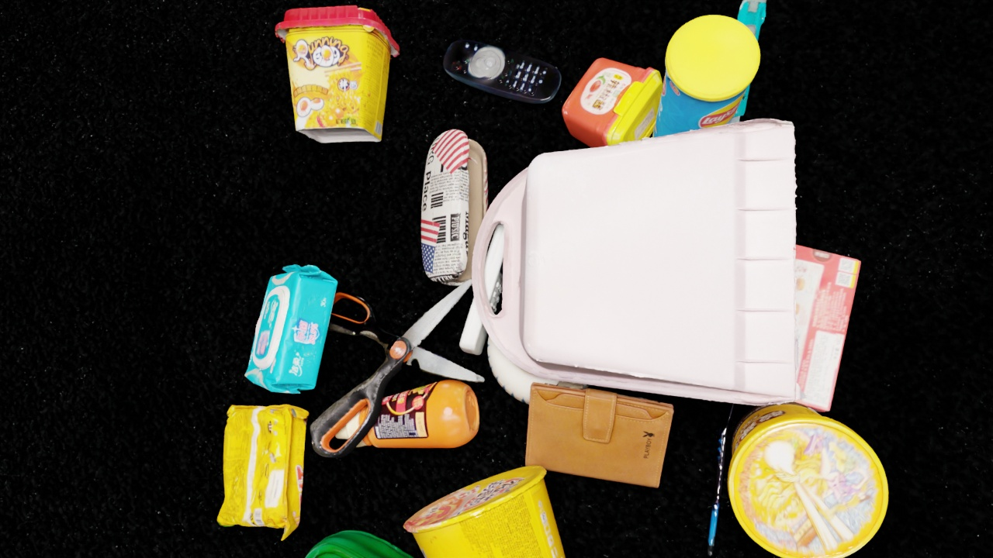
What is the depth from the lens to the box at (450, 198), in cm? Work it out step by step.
Edge pixels: (457, 129), (449, 284)
Physical span parallel to the image plane ≈ 16.2 cm
Span in pixels = √((457 - 449)² + (284 - 129)²) = 155 px
Focal length ≈ 710 px
Distance = focal length × physical span / span in pixels = 710 × 16.2 / 155 = 74.2 cm
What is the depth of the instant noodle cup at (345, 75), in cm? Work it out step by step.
Edge pixels: (337, 5), (337, 143)
Physical span parallel to the image plane ≈ 15.0 cm
Span in pixels = 143 - 5 = 138 px
Distance = focal length × physical span / span in pixels = 710 × 15.0 / 138 = 77.2 cm
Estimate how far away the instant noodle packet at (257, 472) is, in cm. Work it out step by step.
Edge pixels: (292, 405), (281, 540)
Physical span parallel to the image plane ≈ 13.7 cm
Span in pixels = √((292 - 281)² + (540 - 405)²) = 135 px
Distance = focal length × physical span / span in pixels = 710 × 13.7 / 135 = 72.1 cm
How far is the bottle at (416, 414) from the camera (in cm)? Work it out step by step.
Edge pixels: (342, 428), (479, 428)
Physical span parallel to the image plane ≈ 13.7 cm
Span in pixels = 479 - 342 = 137 px
Distance = focal length × physical span / span in pixels = 710 × 13.7 / 137 = 71.0 cm
